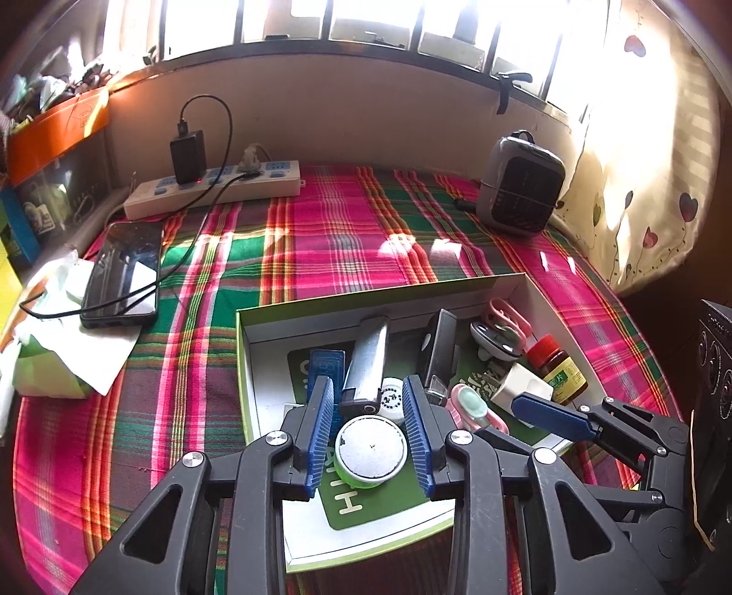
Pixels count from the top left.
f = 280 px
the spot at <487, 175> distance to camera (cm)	31.5
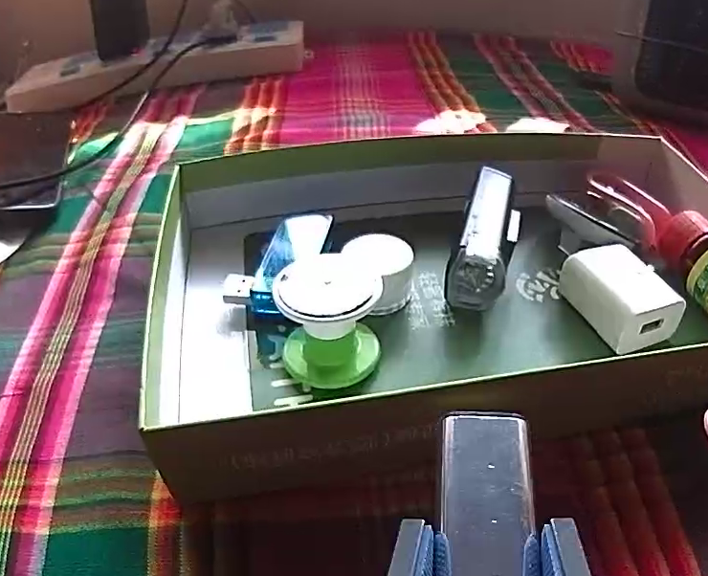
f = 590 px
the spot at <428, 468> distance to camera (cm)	17.0
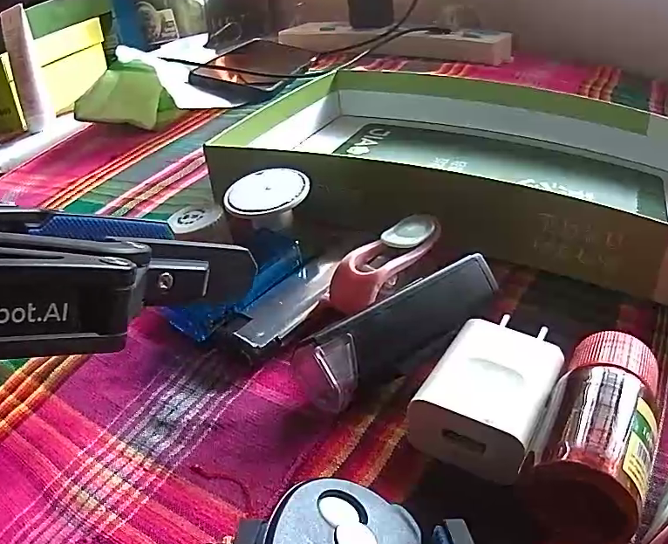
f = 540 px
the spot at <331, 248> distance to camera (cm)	21.5
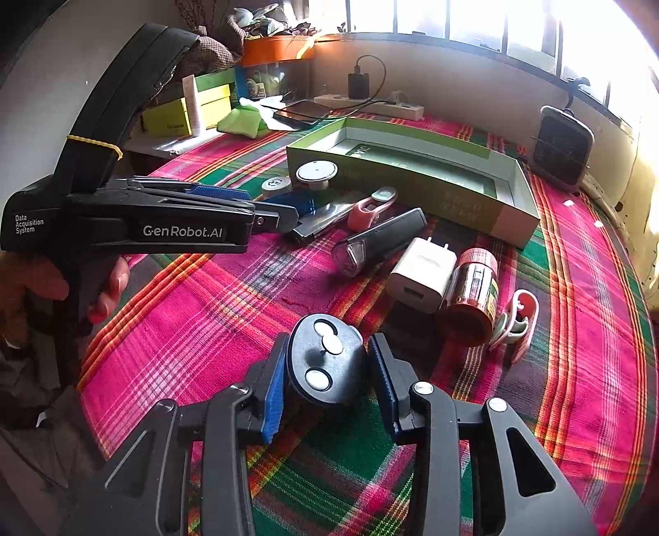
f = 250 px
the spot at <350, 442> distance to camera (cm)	9.6
